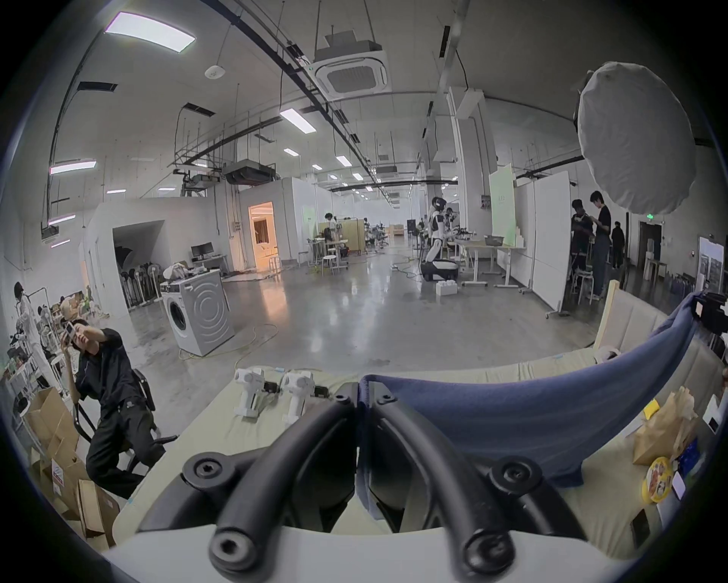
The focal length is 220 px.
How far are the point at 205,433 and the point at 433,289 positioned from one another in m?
3.613

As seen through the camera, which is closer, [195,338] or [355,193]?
[195,338]

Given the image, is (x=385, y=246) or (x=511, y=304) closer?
(x=511, y=304)

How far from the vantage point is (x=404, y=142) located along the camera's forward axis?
20.059ft

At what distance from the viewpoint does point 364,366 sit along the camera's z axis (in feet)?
5.992

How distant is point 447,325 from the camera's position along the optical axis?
2389 mm

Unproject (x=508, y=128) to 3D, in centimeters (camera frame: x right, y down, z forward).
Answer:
(437.0, -496.4, 426.4)

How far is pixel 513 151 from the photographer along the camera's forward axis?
4.535m

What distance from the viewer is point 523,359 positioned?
5.018 ft

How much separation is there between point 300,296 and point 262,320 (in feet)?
3.446

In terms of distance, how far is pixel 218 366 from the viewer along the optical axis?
71.69 inches

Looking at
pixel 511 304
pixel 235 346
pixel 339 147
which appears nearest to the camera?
pixel 235 346

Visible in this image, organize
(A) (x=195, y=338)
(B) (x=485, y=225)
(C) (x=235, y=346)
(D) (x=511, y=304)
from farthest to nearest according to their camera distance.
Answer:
(B) (x=485, y=225)
(D) (x=511, y=304)
(C) (x=235, y=346)
(A) (x=195, y=338)

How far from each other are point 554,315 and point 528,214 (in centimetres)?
170.8

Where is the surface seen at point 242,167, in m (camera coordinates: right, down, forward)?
(-3.387, -3.499, 4.761)

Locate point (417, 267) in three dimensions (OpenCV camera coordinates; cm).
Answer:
(128.2, -58.7, 503.7)

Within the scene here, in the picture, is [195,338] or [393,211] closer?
[195,338]

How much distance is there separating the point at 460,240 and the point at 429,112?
4106 mm

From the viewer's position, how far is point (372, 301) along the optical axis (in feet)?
10.945

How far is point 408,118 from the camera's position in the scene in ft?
16.407

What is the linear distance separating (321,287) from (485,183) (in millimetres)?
4888

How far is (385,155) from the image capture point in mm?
6725

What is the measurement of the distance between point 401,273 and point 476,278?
1.681 m
